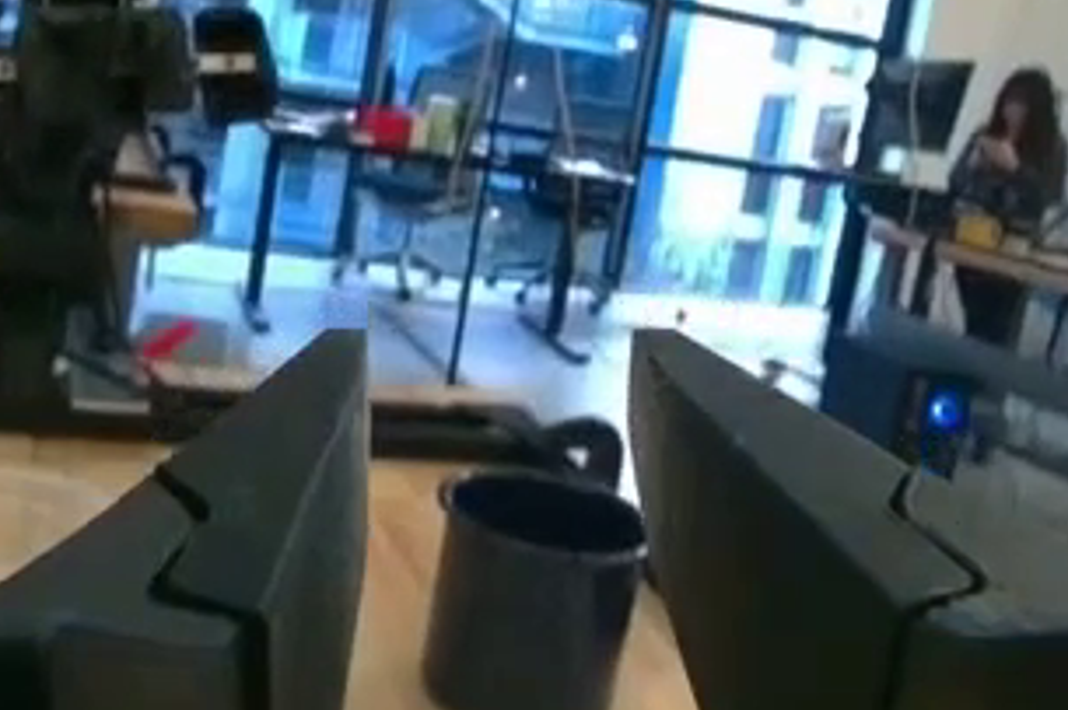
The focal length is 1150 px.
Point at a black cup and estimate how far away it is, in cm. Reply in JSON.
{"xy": [498, 669], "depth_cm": 48.0}
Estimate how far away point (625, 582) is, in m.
0.483
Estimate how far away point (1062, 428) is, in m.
3.532
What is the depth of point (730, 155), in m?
5.005
